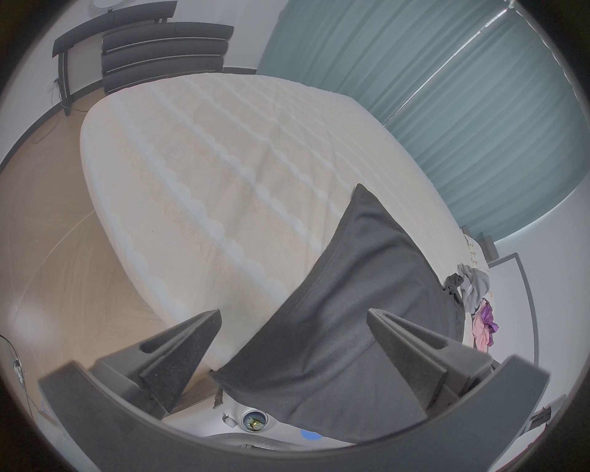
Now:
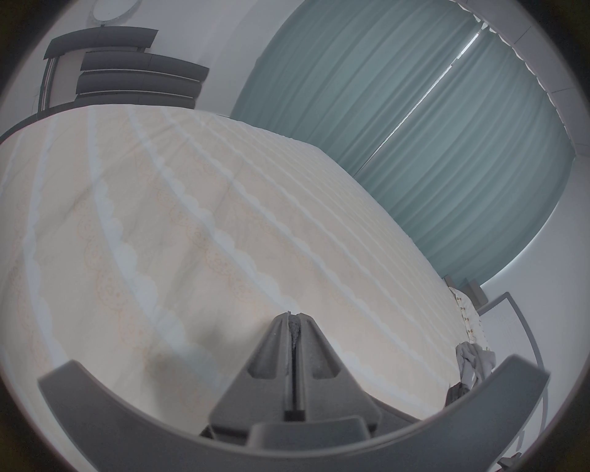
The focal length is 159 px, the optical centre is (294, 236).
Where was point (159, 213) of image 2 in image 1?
[315, 140]
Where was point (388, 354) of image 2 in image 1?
[405, 217]
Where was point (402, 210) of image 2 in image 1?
[427, 159]
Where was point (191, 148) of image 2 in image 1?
[299, 109]
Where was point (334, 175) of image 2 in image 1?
[369, 124]
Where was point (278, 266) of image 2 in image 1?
[358, 166]
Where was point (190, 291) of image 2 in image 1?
[338, 166]
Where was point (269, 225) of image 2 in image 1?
[349, 151]
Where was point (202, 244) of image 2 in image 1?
[334, 153]
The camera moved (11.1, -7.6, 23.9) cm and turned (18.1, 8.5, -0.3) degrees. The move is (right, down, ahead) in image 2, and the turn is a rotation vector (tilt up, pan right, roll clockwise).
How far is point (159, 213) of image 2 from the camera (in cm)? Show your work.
Match in image 1: (315, 140)
Lens distortion: too large to triangulate
Depth ≈ 11.0 cm
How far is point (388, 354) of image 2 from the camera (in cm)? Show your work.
Match in image 1: (405, 217)
Lens distortion: too large to triangulate
Depth ≈ 15.2 cm
